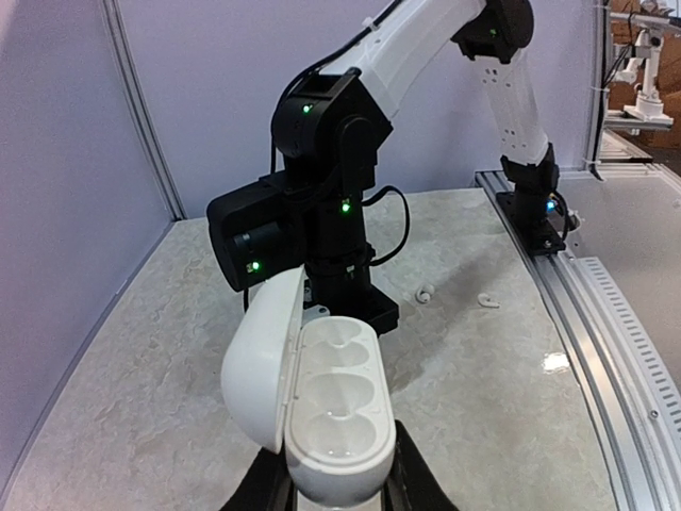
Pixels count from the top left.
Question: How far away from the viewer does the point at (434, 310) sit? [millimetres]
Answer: 461 mm

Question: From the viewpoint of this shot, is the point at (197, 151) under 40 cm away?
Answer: no

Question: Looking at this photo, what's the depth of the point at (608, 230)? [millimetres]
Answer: 523 mm

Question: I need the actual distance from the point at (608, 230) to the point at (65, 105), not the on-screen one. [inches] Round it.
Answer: 40 in

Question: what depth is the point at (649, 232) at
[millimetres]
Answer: 492 mm

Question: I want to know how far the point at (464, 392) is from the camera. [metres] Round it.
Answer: 0.35 m

